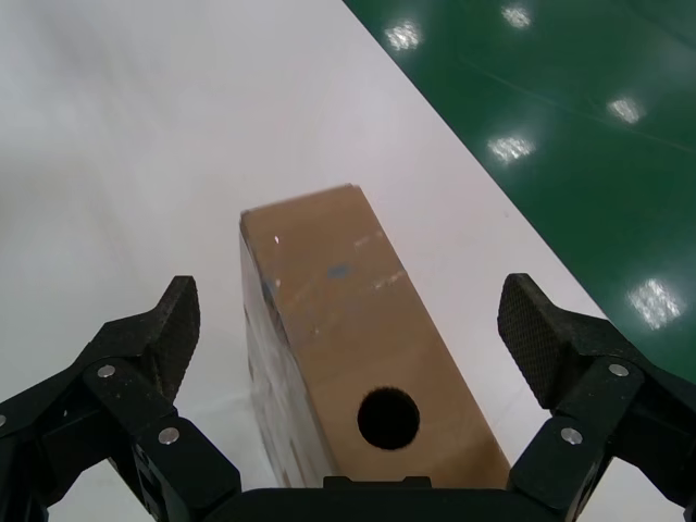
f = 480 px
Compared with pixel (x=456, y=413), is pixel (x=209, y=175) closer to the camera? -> No
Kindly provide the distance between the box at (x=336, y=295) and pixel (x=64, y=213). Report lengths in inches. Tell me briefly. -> My estimate is 14.6 in.
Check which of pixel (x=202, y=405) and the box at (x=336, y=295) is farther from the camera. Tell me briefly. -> Pixel (x=202, y=405) is more distant.
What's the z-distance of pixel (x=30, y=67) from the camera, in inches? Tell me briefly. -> Estimated at 21.0 in.
